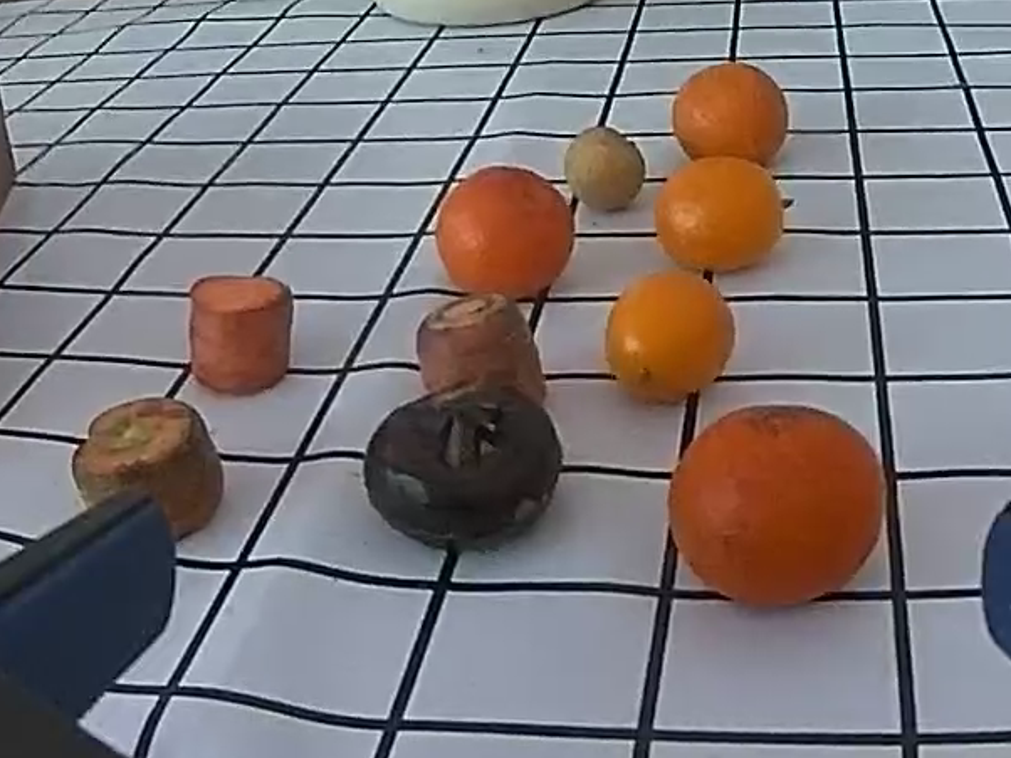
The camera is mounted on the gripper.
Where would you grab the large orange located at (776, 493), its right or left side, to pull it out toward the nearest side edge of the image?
Right
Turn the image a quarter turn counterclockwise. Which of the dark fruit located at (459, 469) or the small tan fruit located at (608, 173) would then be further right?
The dark fruit
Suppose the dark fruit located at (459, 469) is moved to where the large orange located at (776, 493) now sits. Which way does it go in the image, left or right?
Right
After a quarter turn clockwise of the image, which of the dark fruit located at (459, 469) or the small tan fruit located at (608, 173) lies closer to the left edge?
The dark fruit
